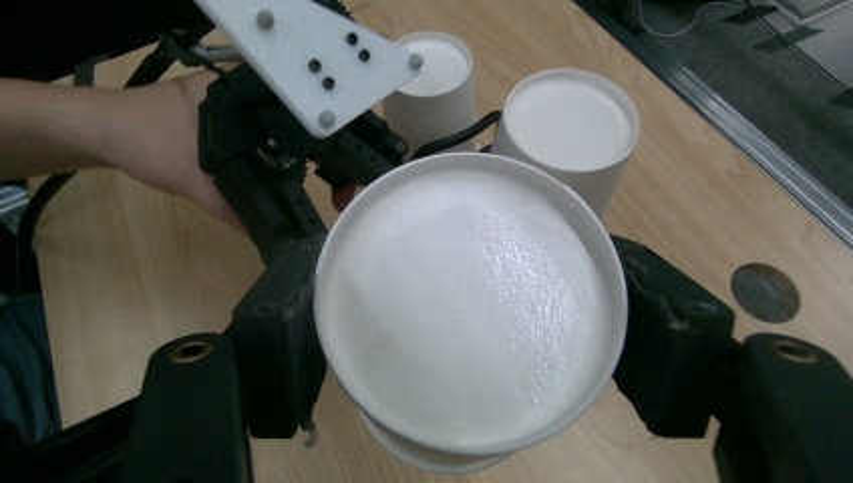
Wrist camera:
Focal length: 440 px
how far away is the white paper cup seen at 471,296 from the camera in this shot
0.079 metres
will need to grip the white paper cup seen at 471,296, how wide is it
0.054 metres
